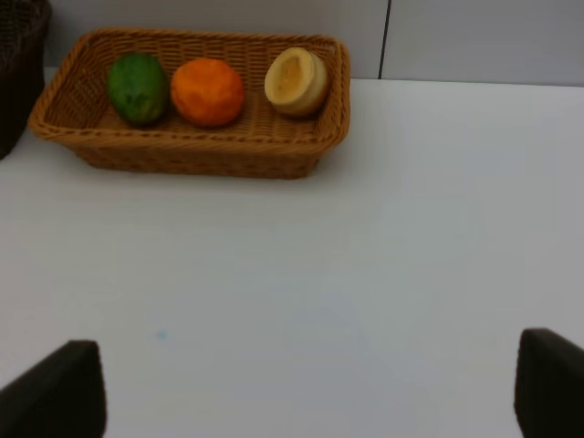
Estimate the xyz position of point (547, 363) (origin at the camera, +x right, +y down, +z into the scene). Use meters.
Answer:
(0.048, 0.027, 0.105)

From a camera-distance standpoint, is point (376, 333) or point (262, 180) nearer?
point (376, 333)

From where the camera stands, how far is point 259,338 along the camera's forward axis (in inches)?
17.16

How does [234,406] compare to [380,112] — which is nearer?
[234,406]

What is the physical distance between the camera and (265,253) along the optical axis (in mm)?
496

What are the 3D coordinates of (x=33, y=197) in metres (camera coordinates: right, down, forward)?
(-0.254, -0.025, 0.549)

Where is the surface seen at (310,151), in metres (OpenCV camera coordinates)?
(0.018, -0.064, 0.492)

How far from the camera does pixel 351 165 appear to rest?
575 millimetres

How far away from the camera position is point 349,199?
541 mm

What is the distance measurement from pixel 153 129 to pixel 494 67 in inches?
15.85

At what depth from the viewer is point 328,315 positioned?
1.474 ft

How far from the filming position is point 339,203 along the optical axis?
537mm

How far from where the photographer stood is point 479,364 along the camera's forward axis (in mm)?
418

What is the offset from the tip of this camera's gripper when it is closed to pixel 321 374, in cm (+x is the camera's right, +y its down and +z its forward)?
(1.9, 8.3, 29.4)

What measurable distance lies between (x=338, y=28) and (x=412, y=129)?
145 mm

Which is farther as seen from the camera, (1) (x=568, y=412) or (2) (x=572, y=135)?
(2) (x=572, y=135)

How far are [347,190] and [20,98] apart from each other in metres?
0.35

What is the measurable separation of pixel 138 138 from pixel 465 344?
0.33m

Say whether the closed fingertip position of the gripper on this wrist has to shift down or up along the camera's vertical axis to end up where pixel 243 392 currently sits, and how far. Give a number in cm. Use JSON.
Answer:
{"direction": "down", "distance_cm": 9.4}

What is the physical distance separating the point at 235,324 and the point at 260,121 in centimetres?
25.9

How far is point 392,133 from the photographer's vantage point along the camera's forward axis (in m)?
0.61

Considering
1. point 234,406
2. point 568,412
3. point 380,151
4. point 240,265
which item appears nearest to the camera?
point 568,412

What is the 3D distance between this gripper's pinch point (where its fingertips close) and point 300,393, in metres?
0.30

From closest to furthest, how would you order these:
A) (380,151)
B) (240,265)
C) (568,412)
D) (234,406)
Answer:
(568,412), (234,406), (240,265), (380,151)

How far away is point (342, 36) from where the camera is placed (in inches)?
25.32

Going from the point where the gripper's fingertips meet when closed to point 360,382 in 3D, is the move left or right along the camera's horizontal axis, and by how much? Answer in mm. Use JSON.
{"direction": "right", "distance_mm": 48}

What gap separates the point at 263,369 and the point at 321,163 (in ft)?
0.79
